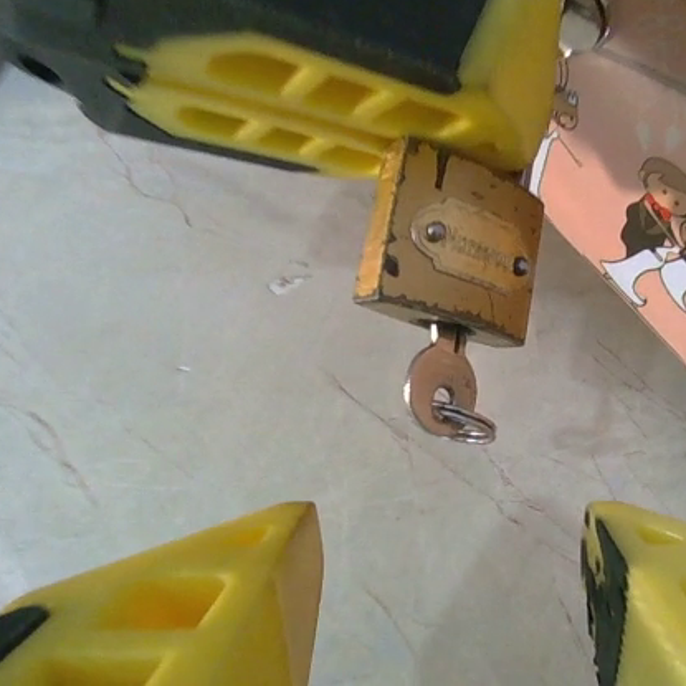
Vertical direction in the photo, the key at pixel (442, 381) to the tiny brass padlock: up.
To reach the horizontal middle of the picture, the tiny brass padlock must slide left.
